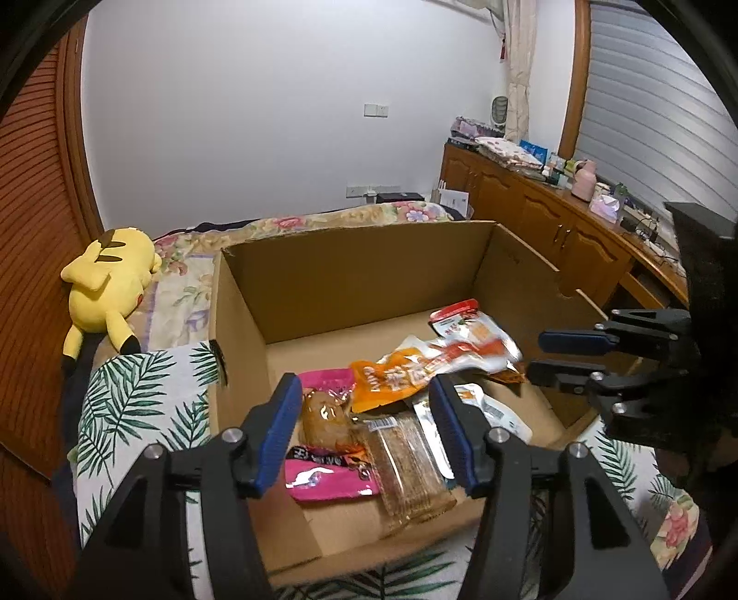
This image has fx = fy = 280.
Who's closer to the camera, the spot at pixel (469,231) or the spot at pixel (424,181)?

The spot at pixel (469,231).

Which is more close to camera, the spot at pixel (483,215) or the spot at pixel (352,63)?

The spot at pixel (352,63).

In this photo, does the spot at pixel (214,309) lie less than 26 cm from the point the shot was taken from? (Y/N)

Y.

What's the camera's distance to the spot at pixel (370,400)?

24 cm.

